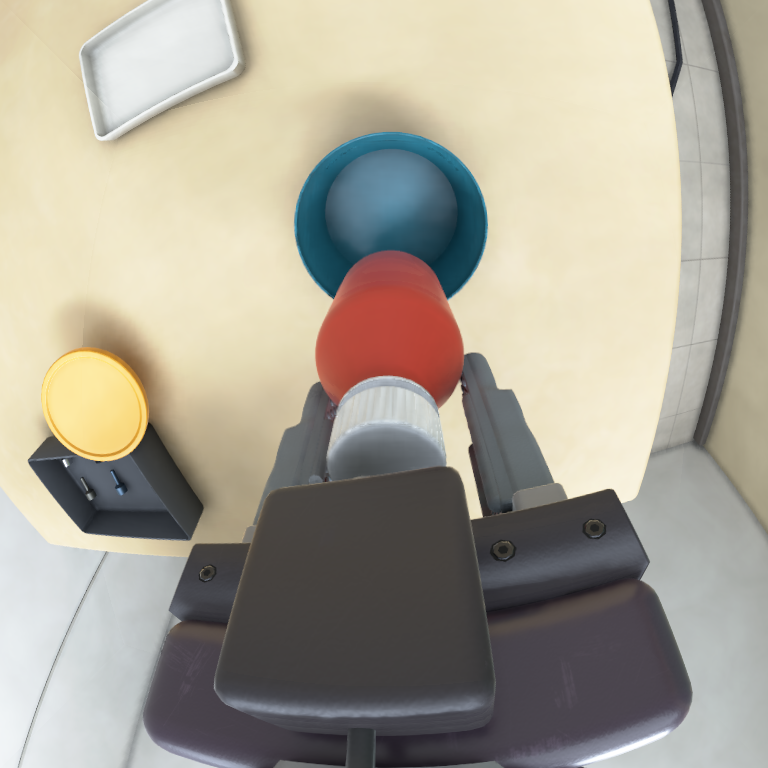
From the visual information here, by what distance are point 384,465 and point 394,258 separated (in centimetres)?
10.9

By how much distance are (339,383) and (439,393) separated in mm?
31

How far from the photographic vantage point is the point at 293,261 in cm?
25.1

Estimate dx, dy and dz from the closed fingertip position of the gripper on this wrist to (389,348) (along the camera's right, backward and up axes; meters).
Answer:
(-0.006, 0.049, 0.015)

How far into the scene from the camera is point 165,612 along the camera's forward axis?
1.252 m

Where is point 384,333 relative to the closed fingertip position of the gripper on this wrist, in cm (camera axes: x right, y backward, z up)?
(-0.7, 4.6, 2.0)

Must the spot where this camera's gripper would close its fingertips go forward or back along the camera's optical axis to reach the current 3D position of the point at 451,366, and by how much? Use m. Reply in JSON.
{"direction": "back", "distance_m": 0.035}

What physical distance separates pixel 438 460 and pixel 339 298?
0.075 meters

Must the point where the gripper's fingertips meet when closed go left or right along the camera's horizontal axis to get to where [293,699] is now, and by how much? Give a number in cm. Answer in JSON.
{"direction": "left", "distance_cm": 1.6}

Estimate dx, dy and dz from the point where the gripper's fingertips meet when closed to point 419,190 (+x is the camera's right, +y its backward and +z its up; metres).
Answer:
(0.015, -0.064, 0.127)

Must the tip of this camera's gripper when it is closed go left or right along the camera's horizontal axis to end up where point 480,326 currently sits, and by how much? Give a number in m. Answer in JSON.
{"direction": "right", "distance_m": 0.063}

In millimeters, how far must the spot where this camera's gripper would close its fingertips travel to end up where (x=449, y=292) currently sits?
76

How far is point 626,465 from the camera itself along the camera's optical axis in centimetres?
34.9

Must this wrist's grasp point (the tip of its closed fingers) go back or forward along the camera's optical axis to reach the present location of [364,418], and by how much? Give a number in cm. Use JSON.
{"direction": "back", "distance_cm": 7.5}

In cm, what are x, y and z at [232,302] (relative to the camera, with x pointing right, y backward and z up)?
(-11.2, -26.6, 6.0)

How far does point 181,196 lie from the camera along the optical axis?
22.3 centimetres

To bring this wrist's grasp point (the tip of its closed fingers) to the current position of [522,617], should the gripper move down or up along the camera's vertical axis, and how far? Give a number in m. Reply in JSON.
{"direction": "down", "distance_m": 0.032}

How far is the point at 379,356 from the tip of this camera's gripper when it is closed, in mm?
52

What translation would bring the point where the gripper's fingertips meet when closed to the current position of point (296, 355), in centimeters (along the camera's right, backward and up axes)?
(-7.4, -13.1, 2.7)

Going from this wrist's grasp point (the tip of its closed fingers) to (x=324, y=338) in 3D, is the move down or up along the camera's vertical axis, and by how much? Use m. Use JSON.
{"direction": "up", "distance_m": 0.020}
